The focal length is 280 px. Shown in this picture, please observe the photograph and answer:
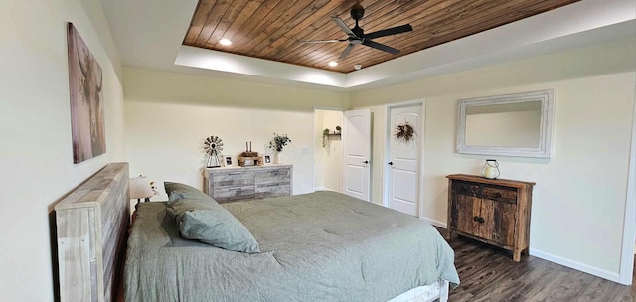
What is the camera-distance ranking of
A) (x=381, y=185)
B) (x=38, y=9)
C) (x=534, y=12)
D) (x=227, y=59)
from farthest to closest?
(x=381, y=185)
(x=227, y=59)
(x=534, y=12)
(x=38, y=9)

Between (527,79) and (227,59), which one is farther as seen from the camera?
(227,59)

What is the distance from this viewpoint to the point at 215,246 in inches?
61.8

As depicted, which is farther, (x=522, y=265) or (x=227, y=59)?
(x=227, y=59)

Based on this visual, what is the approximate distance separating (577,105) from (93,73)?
173 inches

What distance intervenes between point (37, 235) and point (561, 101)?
434cm

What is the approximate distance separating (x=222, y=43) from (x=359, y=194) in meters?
3.80

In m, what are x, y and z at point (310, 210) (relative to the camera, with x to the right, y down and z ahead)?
(-0.07, 0.55, 2.62)

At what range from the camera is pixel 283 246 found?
1.78 m

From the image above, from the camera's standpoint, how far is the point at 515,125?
3.54m

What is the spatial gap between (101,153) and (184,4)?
127 centimetres

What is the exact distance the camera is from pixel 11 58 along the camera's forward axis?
756 mm

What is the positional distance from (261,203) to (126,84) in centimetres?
286

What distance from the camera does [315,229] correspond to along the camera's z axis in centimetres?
210

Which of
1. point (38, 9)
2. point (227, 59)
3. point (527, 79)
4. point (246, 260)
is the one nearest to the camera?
point (38, 9)

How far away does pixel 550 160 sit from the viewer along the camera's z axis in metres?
3.26

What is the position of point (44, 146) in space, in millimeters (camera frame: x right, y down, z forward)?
(-935, -15, 963)

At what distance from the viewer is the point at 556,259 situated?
322 cm

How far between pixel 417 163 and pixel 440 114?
2.98 feet

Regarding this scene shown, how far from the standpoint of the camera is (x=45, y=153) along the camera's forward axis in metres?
0.97

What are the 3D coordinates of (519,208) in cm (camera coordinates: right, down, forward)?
(227, 64, 318)

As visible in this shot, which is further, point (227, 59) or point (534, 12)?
point (227, 59)

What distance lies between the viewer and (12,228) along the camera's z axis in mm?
731
